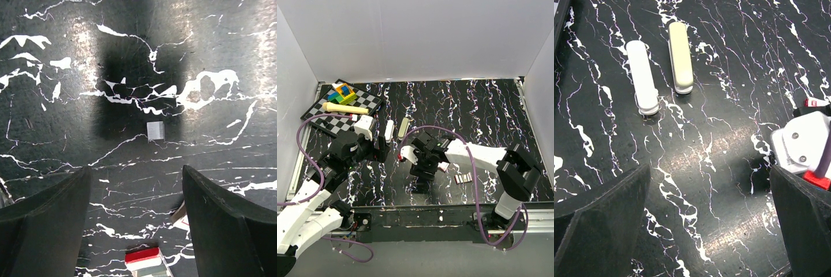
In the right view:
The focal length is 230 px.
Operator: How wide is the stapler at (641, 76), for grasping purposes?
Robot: Around 2.8 centimetres.
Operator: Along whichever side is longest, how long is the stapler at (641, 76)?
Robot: Around 11.2 centimetres.
